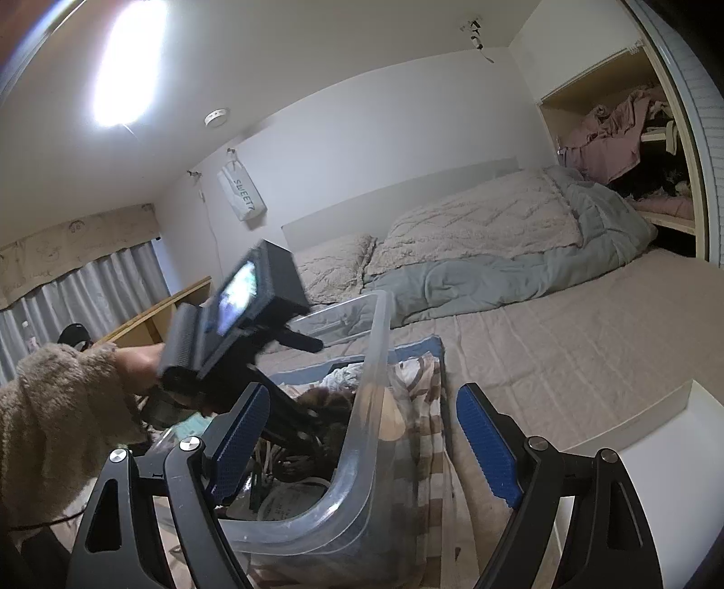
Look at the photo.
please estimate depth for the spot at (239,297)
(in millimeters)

The camera is 177 millimeters from the spot at (239,297).

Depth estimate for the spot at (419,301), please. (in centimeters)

78.0 centimeters.

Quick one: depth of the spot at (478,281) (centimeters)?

Roughly 73.3 centimeters from the viewpoint.

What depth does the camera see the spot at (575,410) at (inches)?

Estimated at 11.7 inches.

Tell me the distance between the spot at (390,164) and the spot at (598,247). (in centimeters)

That's roughly 90.8 centimeters.

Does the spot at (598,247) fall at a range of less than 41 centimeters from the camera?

No

